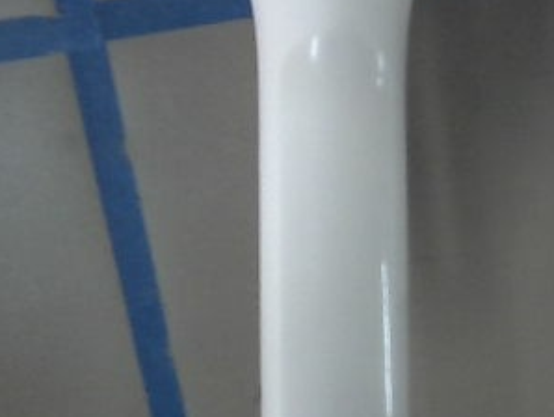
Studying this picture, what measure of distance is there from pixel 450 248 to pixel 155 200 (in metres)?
0.080

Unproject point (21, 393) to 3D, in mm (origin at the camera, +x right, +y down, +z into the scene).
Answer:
(-71, 51, 238)

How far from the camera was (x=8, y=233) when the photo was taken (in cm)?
22.2

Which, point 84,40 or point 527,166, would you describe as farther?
point 527,166

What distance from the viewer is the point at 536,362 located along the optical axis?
0.817 ft

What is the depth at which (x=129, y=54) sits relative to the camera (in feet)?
0.684

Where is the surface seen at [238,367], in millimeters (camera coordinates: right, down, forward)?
(-11, 44, 241)

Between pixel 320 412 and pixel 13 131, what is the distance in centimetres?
11.9

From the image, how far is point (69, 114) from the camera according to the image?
0.212 m

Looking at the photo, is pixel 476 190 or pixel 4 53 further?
pixel 476 190

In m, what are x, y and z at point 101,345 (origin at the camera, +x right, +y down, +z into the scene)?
(-0.048, 0.037, 0.235)

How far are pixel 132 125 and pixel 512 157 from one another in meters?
0.098

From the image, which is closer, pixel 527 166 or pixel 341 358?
pixel 341 358

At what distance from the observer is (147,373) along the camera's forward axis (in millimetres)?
240

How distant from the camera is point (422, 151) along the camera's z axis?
22.4 centimetres

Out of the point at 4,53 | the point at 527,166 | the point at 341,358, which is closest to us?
the point at 341,358

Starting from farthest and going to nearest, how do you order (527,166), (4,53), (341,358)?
(527,166), (4,53), (341,358)

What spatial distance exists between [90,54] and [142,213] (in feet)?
0.140

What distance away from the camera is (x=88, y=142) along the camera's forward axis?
0.706 feet

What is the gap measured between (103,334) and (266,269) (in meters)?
0.111

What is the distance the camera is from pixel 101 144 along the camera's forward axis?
216 millimetres

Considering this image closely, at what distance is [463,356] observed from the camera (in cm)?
24.6
